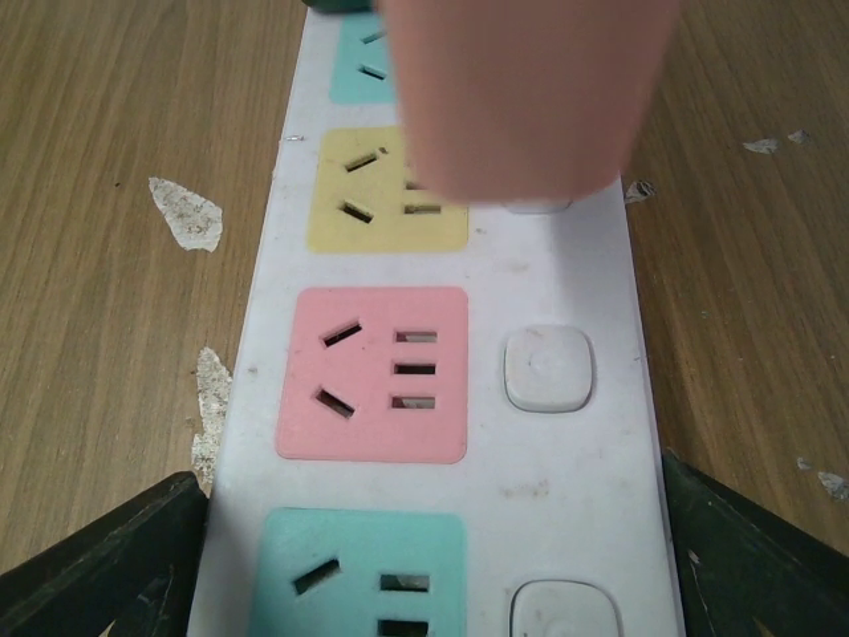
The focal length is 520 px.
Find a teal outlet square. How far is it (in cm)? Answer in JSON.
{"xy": [352, 573], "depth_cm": 8.1}
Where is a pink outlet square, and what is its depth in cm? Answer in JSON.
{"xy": [376, 385], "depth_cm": 9.4}
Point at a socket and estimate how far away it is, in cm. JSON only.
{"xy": [369, 205], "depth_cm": 11.1}
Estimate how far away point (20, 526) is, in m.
0.119
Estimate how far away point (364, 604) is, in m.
0.079
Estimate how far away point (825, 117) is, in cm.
14.7
